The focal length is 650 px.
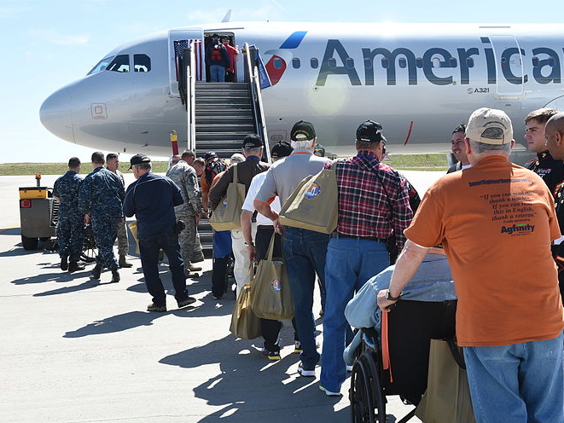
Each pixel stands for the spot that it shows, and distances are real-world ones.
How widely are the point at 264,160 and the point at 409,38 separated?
16.4ft

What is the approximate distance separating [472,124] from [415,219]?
46 centimetres

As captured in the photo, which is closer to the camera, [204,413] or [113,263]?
[204,413]

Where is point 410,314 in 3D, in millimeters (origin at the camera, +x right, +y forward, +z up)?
(595, 2984, -475)

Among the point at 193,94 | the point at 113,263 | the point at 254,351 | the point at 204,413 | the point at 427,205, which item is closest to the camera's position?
the point at 427,205

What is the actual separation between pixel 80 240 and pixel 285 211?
19.6 feet

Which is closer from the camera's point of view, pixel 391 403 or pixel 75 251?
pixel 391 403

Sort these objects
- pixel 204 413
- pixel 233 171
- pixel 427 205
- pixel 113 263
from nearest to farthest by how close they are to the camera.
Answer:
pixel 427 205, pixel 204 413, pixel 233 171, pixel 113 263

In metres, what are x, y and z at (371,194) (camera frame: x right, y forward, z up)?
(0.57, 4.15, 0.11)

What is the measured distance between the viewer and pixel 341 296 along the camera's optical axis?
4.18 metres

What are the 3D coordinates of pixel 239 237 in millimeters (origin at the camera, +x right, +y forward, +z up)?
(-427, 6538, -261)

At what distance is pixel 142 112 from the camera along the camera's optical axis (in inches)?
541

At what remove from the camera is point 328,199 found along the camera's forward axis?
414 cm

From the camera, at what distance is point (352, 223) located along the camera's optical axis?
4128 mm

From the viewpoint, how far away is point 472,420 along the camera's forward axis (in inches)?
111

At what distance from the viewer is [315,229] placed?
13.6 ft

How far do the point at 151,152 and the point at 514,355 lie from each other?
42.7 feet

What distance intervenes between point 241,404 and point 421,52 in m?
11.8

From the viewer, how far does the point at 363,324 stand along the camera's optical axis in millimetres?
3228

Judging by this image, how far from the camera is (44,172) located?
56.9m

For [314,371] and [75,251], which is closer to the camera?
[314,371]

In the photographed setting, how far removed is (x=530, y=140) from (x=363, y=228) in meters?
1.13

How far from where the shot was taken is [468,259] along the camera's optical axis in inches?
99.6
